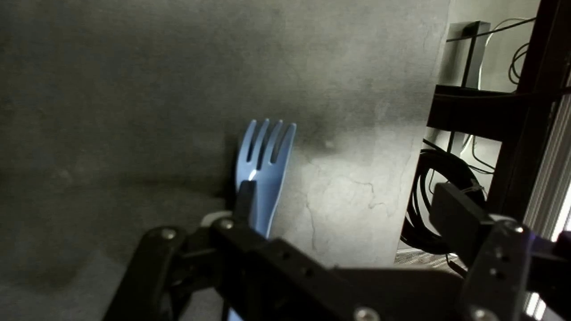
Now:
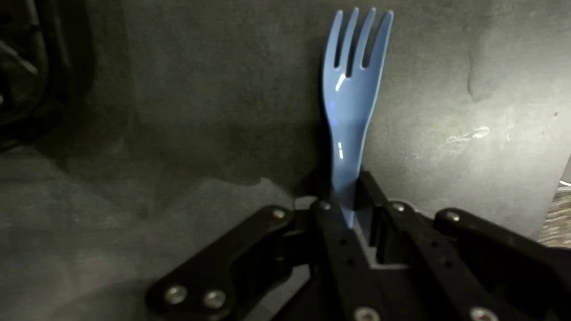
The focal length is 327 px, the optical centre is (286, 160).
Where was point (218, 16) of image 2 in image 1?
[96, 203]
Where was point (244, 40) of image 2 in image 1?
[121, 222]
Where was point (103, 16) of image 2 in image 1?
out of view
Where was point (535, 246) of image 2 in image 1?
on the gripper
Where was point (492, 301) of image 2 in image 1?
on the gripper
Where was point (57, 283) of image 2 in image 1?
out of view
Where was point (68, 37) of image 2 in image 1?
out of view
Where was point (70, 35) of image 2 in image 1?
out of view
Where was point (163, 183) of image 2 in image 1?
out of view
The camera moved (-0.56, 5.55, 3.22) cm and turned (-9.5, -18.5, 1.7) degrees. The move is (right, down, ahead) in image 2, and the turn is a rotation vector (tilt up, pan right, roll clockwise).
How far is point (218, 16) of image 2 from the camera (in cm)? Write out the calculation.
Match in image 1: (96, 203)
Lens distortion: small
Without the rotation = (96, 203) rotated by (9.5, 18.5, -1.7) degrees = (220, 150)
Shift in y = 150 - 16 = 134 px
Pixels from centre = 150 - 160 = -10 px
Depth = (focal length * move down - pixels from centre * move ahead) / shift = (327 * 5.55 - (-10) * 3.22) / 134 = (1814.85 - (-32.2)) / 134 = 1847.05 / 134 = 13.8 cm
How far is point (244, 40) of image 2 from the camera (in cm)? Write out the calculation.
Match in image 1: (121, 222)
Lens distortion: small
Without the rotation = (121, 222) rotated by (9.5, 18.5, -1.7) degrees = (241, 166)
Shift in y = 166 - 40 = 126 px
Pixels from centre = 166 - 160 = 6 px
Depth = (focal length * move down - pixels from centre * move ahead) / shift = (327 * 5.55 - 6 * 3.22) / 126 = (1814.85 - 19.32) / 126 = 1795.53 / 126 = 14.3 cm
